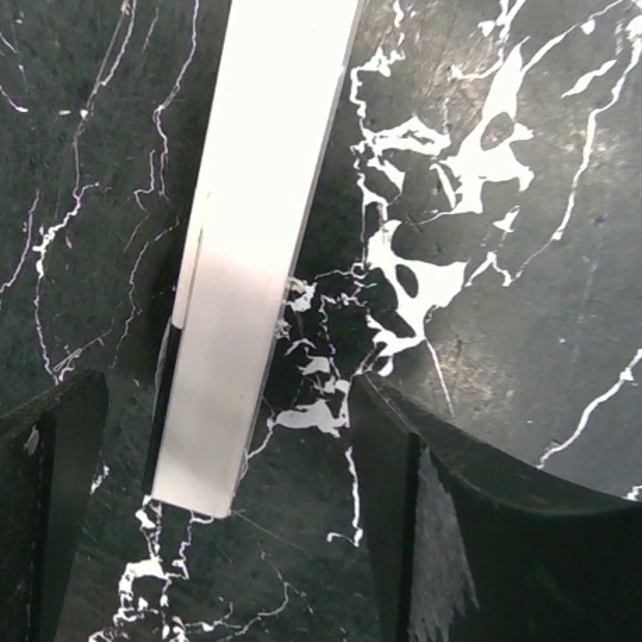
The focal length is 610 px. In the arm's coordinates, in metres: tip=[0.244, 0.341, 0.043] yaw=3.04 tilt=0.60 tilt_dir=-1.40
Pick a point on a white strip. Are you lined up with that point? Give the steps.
White strip: pixel (293, 11)
Going straight down, the gripper lands at: (223, 384)
Gap right in the picture: about 0.016 m
Gap up in the picture: about 0.082 m
Picture right, in the arm's axes = (cos(yaw), sin(yaw)) = (cos(3.04), sin(3.04)) = (-0.995, 0.101)
Picture up, in the arm's axes = (-sin(yaw), cos(yaw)) = (-0.101, -0.995)
Move = gap right * picture right + gap up * picture up = 0.016 * (-0.995, 0.101) + 0.082 * (-0.101, -0.995) = (-0.024, -0.080) m
Goal = tip + move = (0.244, 0.341) + (-0.024, -0.080) = (0.220, 0.261) m
Distance to move = sqrt((-0.024)^2 + (-0.080)^2) = 0.084 m
Lined up (within 0.02 m)? 0.084 >= 0.02, so no
